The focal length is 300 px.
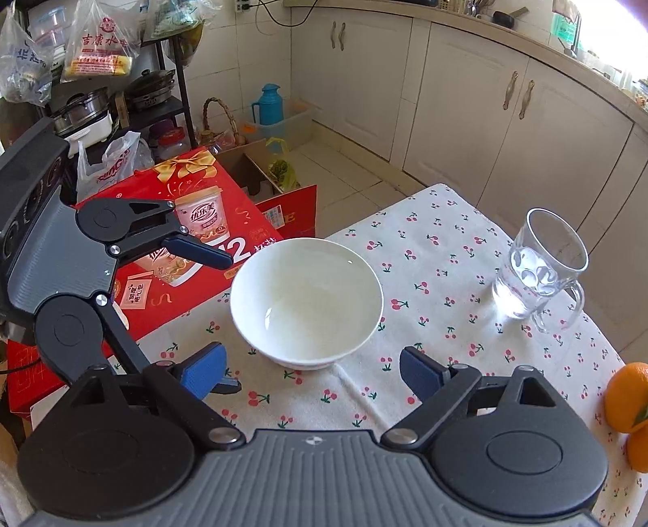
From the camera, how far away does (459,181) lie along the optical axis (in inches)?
40.28

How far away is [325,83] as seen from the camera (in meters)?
1.30

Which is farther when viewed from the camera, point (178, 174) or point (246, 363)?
point (178, 174)

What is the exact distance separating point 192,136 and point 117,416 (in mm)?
1270

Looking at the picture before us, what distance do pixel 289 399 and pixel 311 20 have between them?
1.61 metres

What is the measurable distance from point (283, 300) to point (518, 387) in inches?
8.32

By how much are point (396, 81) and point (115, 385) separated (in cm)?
128.6

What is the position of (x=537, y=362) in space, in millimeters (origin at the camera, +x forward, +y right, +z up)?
(237, 229, -86)

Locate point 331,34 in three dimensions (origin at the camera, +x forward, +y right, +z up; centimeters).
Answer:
(106.1, 8.2, 112.7)

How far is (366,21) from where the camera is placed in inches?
34.85

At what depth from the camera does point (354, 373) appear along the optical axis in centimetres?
23.6

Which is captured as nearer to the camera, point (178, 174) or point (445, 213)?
point (445, 213)

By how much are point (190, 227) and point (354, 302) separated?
250mm

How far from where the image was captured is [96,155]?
2.625ft

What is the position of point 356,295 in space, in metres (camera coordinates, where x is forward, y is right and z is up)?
(0.241, 0.034, -0.014)

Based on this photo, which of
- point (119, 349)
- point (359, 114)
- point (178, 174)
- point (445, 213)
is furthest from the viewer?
point (359, 114)

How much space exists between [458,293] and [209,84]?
1.52 meters

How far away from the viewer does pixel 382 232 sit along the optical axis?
1.095 feet

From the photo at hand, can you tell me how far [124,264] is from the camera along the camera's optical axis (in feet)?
0.56

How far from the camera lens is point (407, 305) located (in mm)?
277

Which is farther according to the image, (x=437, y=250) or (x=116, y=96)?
(x=116, y=96)

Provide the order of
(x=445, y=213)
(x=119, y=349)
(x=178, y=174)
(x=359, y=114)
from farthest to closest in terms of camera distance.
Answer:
(x=359, y=114), (x=178, y=174), (x=445, y=213), (x=119, y=349)

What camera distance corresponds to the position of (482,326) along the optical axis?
264mm
